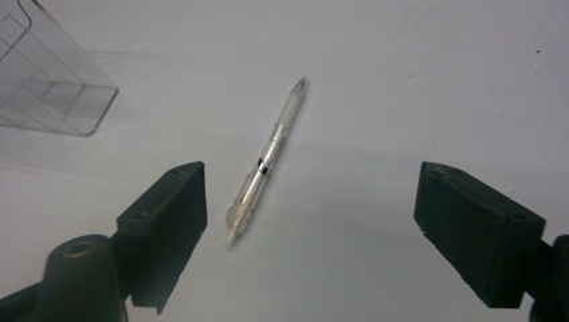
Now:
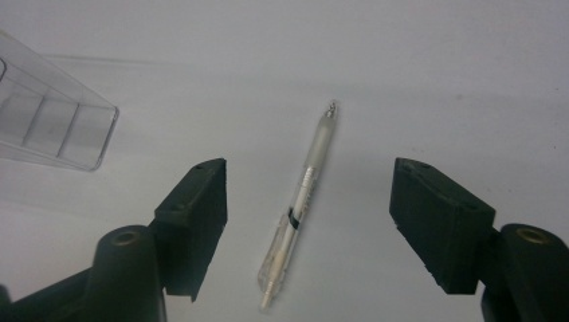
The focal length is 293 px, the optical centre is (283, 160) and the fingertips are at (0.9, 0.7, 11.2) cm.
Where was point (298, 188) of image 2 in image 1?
[269, 142]
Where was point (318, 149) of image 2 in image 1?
[288, 111]
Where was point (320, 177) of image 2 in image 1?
[289, 135]
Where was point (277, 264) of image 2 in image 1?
[244, 205]
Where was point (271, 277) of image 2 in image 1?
[239, 215]
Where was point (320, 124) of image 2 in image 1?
[291, 92]
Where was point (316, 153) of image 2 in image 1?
[286, 114]
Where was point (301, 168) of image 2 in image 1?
[273, 126]
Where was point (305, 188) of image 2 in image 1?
[275, 142]
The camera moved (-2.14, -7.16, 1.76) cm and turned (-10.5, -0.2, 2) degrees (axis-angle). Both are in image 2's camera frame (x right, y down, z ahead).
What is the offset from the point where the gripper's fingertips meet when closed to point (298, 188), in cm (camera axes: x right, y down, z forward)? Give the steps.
Same point in image 1: (269, 142)
Lens distortion: small
Corrected for the turn = (269, 142) rotated by (10.5, 0.2, -2) degrees = (268, 87)
Disparity in y = 87 - 188 = -101 px
Pixels from centre = 87 - 160 = -73 px
Depth = (focal length * move down - pixels from centre * move ahead) / disparity = (293 * (-7.16) - (-73) * 1.76) / (-101) = (-2097.88 - (-128.48)) / (-101) = -1969.4 / (-101) = 19.5 cm
Right of the camera = (x - centre x) * depth / focal length = (298 - 283) * 19.5 / 293 = 1.0 cm
Down from the camera = (y - centre y) * depth / focal length = (188 - 160) * 19.5 / 293 = 1.9 cm
Offset = (right, down, depth) - fingertips = (1.0, 1.9, 19.5) - (0.9, 0.7, 11.2) = (0.1, 1.2, 8.3) cm
Would closing now pinch that exact spot? no
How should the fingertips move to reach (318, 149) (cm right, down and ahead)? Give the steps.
Same point in image 1: (288, 111)
Lens distortion: small
Corrected for the turn = (288, 111) rotated by (10.5, 0.2, -2) degrees = (287, 53)
Disparity in y = 53 - 149 = -96 px
Pixels from centre = 53 - 160 = -107 px
Depth = (focal length * move down - pixels from centre * move ahead) / disparity = (293 * (-7.16) - (-107) * 1.76) / (-96) = (-2097.88 - (-188.32)) / (-96) = -1909.56 / (-96) = 19.9 cm
Right of the camera = (x - centre x) * depth / focal length = (318 - 283) * 19.9 / 293 = 2.4 cm
Down from the camera = (y - centre y) * depth / focal length = (149 - 160) * 19.9 / 293 = -0.7 cm
Offset = (right, down, depth) - fingertips = (2.4, -0.7, 19.9) - (0.9, 0.7, 11.2) = (1.5, -1.4, 8.7) cm
Would closing now pinch that exact spot? no
